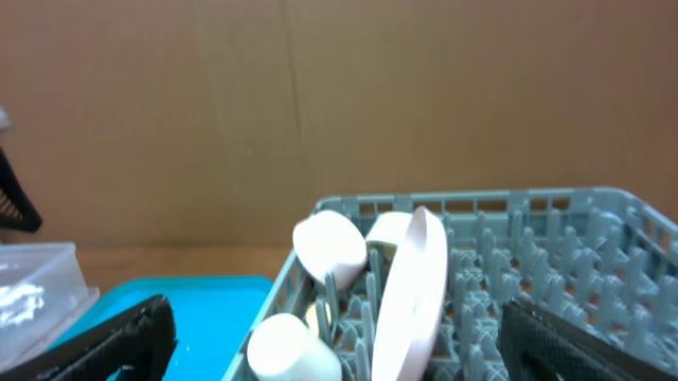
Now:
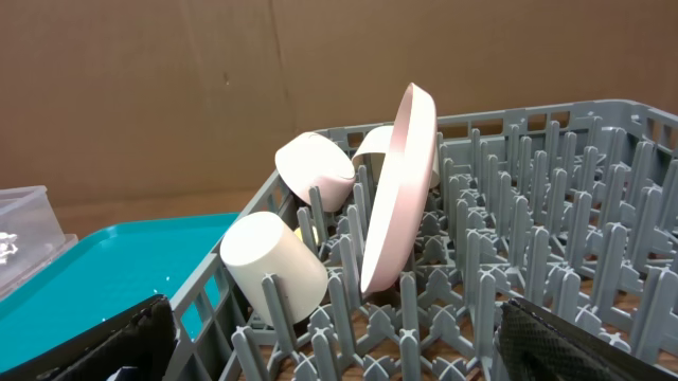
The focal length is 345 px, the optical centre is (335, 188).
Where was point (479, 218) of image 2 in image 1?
[482, 309]
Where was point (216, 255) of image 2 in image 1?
[243, 357]
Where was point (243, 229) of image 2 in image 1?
[268, 334]
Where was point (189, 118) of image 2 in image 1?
[210, 178]
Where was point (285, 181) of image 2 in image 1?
[301, 260]
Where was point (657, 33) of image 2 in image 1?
[652, 130]
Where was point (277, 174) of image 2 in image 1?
[294, 255]
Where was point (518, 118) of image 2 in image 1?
[521, 199]
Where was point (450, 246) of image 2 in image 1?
[455, 337]
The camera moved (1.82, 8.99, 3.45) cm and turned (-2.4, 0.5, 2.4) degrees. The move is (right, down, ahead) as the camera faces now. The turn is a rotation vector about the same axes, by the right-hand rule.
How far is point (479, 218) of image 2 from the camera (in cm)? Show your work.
In image 1: (482, 309)
Lens distortion: small
Corrected for the turn = (482, 309) rotated by (2.4, -0.5, -2.4) degrees = (481, 287)
Shift in y = 287 − 218 = 69 px
Pixels from centre = 287 − 188 = 99 px
Depth = (focal length × move down − pixels from centre × move ahead) ÷ shift = (345 × 8.99 − 99 × 3.45) ÷ 69 = (3101.55 − 341.55) ÷ 69 = 2760 ÷ 69 = 40.0 cm
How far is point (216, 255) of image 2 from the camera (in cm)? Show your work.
In image 1: (243, 357)
Lens distortion: small
Corrected for the turn = (243, 357) rotated by (2.4, -0.5, -2.4) degrees = (248, 343)
Shift in y = 343 − 255 = 88 px
Pixels from centre = 343 − 188 = 155 px
Depth = (focal length × move down − pixels from centre × move ahead) ÷ shift = (345 × 8.99 − 155 × 3.45) ÷ 88 = (3101.55 − 534.75) ÷ 88 = 2566.8 ÷ 88 = 29.2 cm
